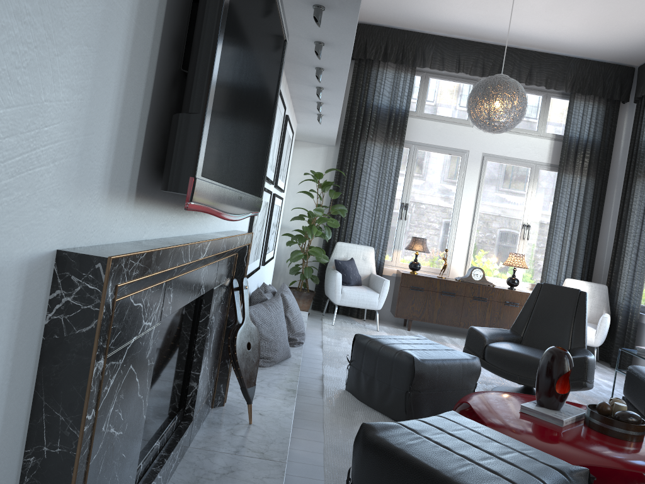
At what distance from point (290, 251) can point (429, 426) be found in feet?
15.0

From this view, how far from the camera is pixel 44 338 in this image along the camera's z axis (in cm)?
80

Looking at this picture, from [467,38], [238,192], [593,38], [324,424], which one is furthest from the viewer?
[467,38]

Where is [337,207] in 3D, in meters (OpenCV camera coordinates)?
(0.16, -0.13, 5.88)

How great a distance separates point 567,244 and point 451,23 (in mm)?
2788

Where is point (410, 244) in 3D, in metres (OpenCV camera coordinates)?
(0.96, 0.27, 6.03)

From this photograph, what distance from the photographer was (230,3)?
1.14 metres

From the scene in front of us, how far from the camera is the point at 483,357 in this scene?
3.86 meters

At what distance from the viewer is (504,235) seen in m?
6.45

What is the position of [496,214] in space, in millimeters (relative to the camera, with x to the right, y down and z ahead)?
(2014, -58, 6455)

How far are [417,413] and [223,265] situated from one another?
5.08 ft

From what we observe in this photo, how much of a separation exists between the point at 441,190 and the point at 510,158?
869mm

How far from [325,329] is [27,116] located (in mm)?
4796

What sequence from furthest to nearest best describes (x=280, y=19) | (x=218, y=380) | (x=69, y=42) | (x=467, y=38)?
(x=467, y=38) → (x=218, y=380) → (x=280, y=19) → (x=69, y=42)

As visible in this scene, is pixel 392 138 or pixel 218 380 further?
pixel 392 138

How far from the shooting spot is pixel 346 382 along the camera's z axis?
11.3 ft

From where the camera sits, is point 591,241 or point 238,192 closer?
point 238,192

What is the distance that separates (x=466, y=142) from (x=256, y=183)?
490cm

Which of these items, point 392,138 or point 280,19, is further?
point 392,138

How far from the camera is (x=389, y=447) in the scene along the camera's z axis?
5.73 ft

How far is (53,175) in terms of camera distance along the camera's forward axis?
76cm

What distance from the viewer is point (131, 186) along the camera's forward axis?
1069 mm

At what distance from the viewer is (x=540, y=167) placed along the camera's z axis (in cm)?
643
